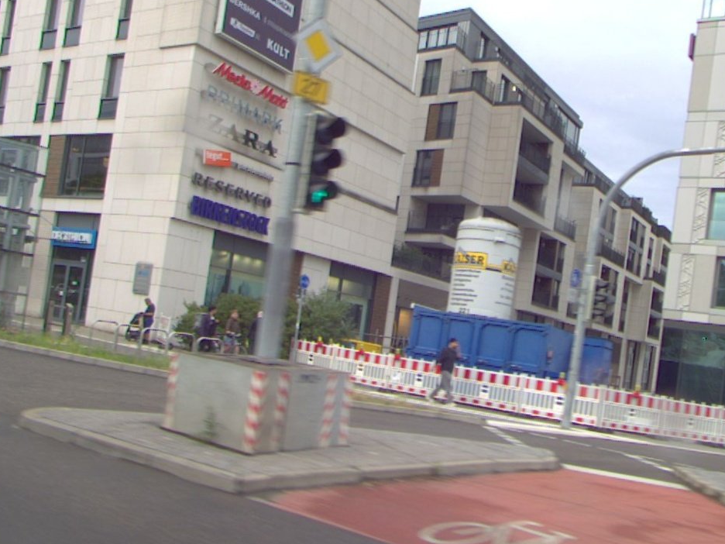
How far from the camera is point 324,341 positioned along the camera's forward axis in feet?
81.8

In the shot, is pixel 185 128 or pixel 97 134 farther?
pixel 97 134

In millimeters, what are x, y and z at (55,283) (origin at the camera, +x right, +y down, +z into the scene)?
(-13003, 518, 33802)

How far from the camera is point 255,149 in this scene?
32.5m

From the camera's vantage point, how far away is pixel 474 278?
2775 cm

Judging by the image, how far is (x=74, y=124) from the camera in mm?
34185

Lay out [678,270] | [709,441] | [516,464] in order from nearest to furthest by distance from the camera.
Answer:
1. [516,464]
2. [709,441]
3. [678,270]

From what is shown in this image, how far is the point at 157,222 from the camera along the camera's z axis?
30145 millimetres

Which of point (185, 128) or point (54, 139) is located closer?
point (185, 128)

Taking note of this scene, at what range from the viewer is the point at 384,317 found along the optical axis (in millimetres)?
42241

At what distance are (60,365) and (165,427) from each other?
24.3 ft

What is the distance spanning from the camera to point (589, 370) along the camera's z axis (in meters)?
20.4

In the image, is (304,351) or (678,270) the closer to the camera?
(304,351)

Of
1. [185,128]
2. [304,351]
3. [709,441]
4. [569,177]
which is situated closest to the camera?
[709,441]

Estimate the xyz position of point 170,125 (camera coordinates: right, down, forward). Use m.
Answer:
(-7.31, -5.39, 30.43)

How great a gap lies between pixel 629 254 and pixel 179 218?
58139 millimetres

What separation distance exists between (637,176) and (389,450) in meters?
10.7

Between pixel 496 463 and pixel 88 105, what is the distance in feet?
97.8

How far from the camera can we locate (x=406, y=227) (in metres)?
50.9

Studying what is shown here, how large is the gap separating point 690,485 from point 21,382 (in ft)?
29.8

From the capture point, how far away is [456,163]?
48.8 metres

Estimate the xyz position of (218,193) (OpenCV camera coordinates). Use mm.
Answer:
(-5646, -2964, 31278)

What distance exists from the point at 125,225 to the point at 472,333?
52.3 ft
